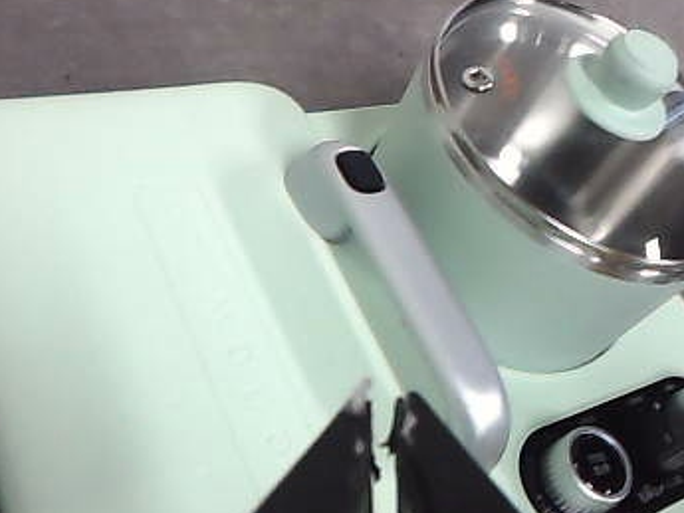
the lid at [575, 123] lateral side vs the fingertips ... right
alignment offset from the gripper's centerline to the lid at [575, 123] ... right: 3.0 in, then down: 1.0 in
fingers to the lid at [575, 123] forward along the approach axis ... 10.0 in
